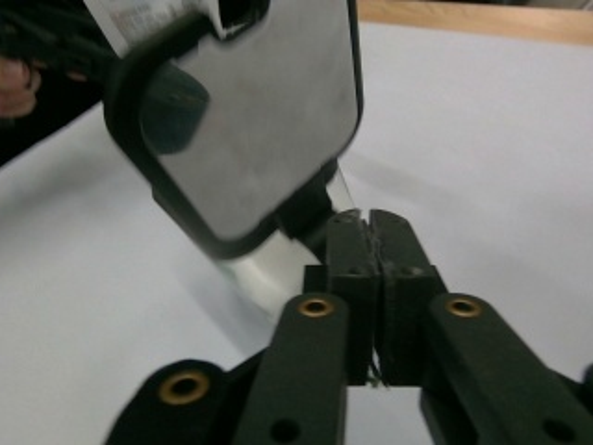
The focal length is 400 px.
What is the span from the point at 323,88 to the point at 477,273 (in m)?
0.125

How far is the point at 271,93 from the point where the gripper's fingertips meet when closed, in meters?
0.051

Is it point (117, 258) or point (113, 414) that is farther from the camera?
point (117, 258)

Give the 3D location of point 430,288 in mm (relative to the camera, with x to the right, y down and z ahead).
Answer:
(27, 13, 78)

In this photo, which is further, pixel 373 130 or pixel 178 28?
pixel 373 130

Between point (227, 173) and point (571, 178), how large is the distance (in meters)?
0.191

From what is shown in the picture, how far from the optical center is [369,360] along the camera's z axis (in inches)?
3.18

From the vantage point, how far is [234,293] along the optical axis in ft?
0.802

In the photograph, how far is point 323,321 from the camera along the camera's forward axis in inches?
2.73

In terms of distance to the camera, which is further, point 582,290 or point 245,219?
point 582,290

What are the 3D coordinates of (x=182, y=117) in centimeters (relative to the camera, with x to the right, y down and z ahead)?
(-2.7, -2.5, 9.9)

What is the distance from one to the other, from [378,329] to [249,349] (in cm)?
14.6

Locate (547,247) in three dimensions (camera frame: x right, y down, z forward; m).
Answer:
(0.123, 0.012, 0.186)

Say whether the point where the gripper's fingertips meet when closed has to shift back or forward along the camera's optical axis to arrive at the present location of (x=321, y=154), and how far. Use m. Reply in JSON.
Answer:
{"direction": "forward", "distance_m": 0.028}

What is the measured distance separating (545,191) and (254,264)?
159mm

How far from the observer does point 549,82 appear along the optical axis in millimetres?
260

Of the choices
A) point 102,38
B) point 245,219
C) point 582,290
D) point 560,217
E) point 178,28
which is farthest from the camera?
point 102,38

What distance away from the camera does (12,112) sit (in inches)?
13.61

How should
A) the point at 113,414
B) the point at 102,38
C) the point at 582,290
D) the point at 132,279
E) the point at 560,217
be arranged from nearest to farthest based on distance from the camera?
the point at 582,290 < the point at 560,217 < the point at 113,414 < the point at 132,279 < the point at 102,38

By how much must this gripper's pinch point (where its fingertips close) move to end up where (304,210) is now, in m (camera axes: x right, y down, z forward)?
(-0.016, -0.013, 0.033)

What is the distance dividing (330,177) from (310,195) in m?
0.022

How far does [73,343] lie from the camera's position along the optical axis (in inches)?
10.50

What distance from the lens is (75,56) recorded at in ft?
0.973

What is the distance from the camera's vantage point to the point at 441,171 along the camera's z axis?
0.244 meters

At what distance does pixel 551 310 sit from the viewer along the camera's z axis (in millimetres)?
168

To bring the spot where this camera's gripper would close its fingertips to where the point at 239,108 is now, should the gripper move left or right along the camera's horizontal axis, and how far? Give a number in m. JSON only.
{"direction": "left", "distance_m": 0.034}

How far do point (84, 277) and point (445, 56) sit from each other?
0.331 m
